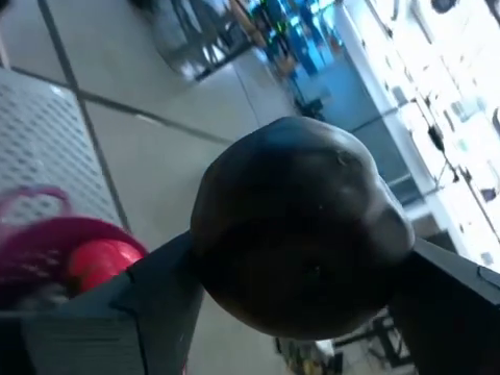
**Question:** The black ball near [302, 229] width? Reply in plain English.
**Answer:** The black ball near [302, 229] is roughly 5.2 cm across.

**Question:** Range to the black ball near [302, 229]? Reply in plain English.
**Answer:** The black ball near [302, 229] is at a depth of 7.7 cm.

